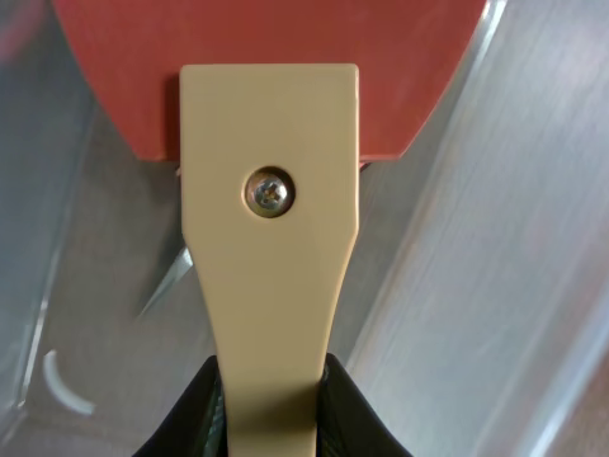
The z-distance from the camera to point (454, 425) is 0.253 metres.
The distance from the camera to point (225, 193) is 0.076 metres.
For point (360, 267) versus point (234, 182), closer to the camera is point (234, 182).
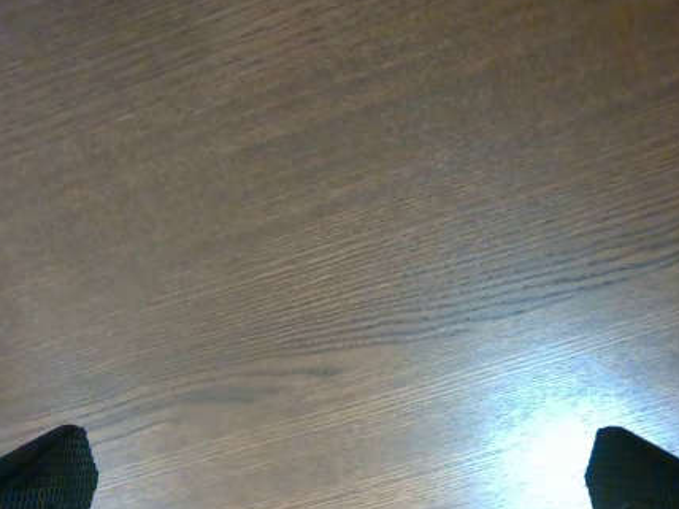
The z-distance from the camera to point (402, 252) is 0.279 metres.
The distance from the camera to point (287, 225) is 0.278 metres.
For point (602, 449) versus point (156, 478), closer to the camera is point (602, 449).
